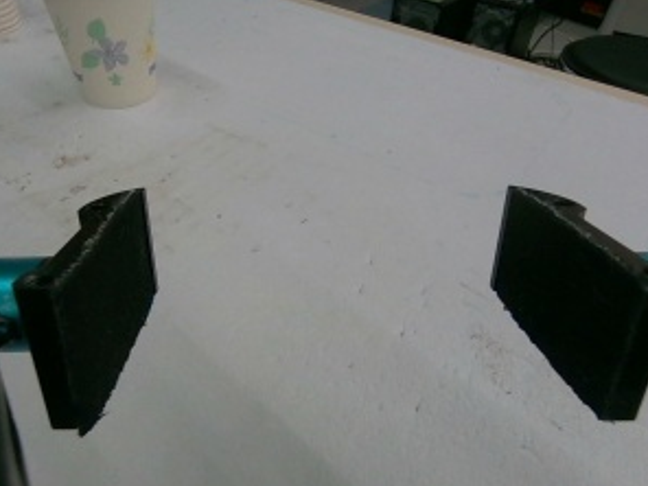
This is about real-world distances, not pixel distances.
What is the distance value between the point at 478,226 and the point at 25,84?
333 mm

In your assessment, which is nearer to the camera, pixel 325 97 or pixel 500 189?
pixel 500 189

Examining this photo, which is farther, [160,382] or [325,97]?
[325,97]

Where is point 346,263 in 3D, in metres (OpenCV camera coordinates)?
(0.011, 0.010, 0.229)

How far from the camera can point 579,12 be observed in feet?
7.80

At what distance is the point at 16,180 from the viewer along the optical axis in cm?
25.5

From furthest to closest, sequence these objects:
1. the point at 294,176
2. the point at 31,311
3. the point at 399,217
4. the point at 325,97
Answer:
the point at 325,97 > the point at 294,176 > the point at 399,217 > the point at 31,311

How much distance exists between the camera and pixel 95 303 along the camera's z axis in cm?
8.0

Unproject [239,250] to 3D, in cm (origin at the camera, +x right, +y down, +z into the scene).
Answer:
(-4.1, 0.4, 22.8)

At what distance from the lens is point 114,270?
8.9 centimetres

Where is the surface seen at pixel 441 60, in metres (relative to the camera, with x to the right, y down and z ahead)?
(0.099, -0.156, 0.414)

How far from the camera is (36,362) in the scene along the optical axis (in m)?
0.07

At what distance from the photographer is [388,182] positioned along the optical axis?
0.913 feet

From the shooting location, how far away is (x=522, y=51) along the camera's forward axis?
174.4 cm

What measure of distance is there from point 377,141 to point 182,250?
0.15 m

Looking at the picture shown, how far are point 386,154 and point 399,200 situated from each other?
1.78 inches

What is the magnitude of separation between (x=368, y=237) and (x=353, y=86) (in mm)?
171

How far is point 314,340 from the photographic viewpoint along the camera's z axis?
0.20m

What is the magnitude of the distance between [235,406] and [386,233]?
0.387 ft

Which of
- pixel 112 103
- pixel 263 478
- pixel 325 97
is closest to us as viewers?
pixel 263 478

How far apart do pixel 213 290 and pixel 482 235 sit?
139mm

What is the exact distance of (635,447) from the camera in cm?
17.5

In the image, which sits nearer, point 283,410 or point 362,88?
point 283,410
